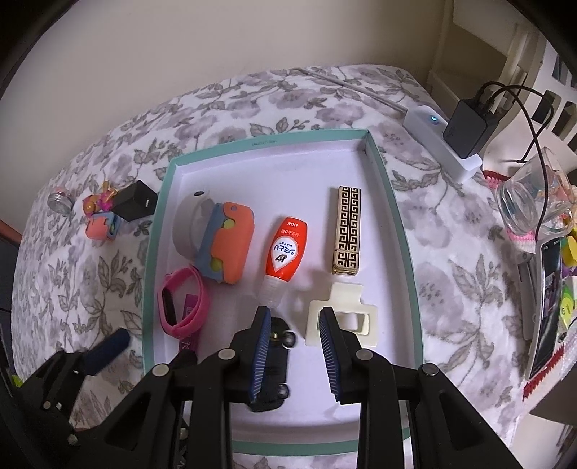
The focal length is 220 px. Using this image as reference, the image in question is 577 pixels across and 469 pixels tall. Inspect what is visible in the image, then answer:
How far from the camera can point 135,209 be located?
0.214m

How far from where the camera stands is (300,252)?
18.1 cm

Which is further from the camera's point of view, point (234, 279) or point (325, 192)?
point (325, 192)

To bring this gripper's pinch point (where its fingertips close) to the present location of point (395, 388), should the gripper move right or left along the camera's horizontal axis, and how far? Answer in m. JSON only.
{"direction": "right", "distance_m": 0.031}

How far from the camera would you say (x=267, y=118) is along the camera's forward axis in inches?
10.46

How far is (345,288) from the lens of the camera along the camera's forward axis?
0.501 ft

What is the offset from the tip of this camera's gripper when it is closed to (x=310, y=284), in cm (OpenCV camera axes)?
(1.4, -1.1, 5.7)

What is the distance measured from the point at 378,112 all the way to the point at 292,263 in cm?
25.5

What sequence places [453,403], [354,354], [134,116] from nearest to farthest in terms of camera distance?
[453,403], [354,354], [134,116]

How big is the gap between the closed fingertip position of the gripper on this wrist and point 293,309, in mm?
53

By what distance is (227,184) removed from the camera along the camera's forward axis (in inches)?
9.08

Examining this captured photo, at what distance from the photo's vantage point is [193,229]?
0.170m

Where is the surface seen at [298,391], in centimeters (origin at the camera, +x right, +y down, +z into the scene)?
(0.5, 11.4, 15.9)

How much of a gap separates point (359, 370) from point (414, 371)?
2.3 centimetres

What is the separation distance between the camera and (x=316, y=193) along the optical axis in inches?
8.45

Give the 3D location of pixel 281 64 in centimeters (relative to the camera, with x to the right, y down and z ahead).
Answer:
(-2.1, -37.1, 31.5)

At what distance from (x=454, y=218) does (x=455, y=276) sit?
0.216ft

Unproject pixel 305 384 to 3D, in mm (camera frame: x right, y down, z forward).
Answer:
(11, 106, 161)

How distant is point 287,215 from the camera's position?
21.0 centimetres

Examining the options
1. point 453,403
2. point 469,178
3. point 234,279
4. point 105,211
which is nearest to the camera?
point 453,403

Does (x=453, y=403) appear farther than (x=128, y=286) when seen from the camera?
No

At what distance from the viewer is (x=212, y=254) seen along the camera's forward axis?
176 mm

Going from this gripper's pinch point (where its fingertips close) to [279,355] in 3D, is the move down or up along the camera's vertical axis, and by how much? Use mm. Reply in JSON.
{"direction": "down", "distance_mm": 34}

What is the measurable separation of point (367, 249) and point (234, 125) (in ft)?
0.806

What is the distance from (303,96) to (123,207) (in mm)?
294

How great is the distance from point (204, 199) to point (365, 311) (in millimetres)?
161

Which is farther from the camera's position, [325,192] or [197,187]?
[197,187]
